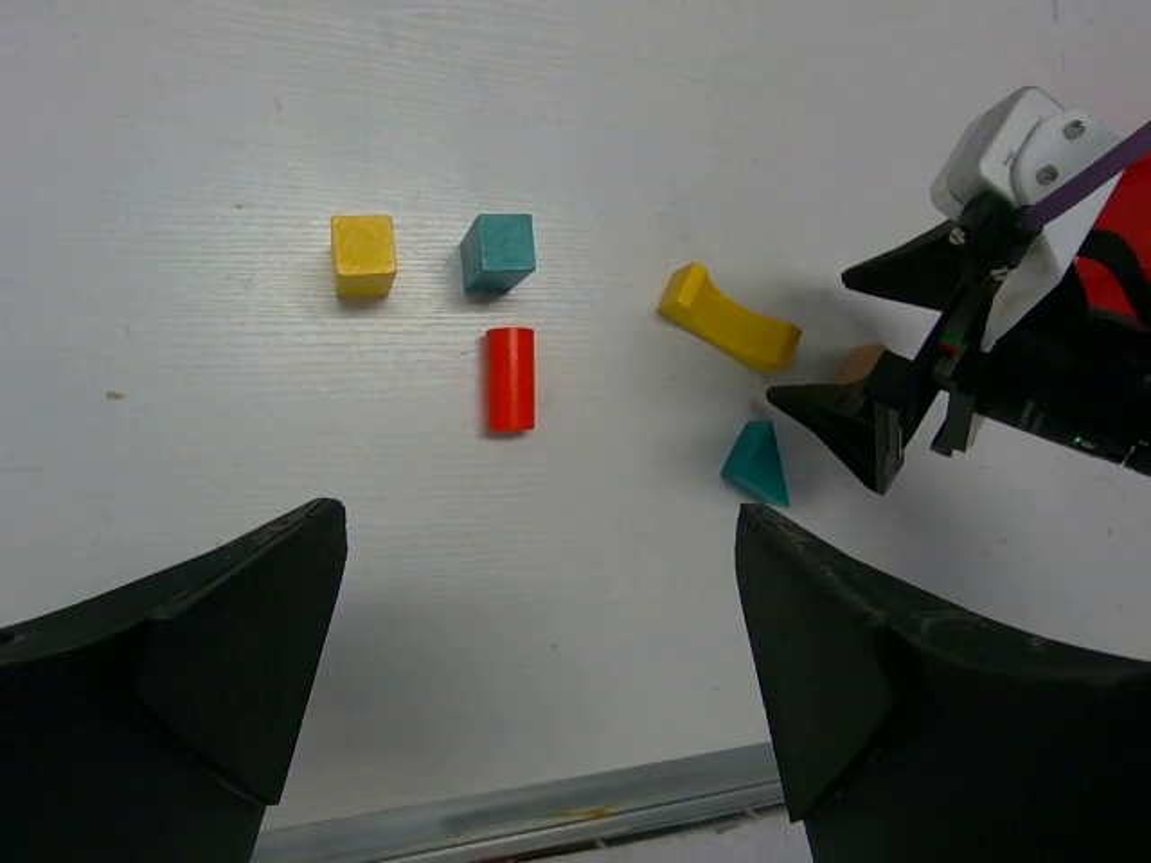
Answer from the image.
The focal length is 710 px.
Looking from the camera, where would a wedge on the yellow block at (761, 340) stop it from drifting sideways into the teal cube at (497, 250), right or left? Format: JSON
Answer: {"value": "left"}
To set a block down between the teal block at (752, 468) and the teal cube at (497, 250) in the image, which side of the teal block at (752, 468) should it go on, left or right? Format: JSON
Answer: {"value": "left"}
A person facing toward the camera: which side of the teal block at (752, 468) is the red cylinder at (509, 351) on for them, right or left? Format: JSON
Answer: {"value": "right"}
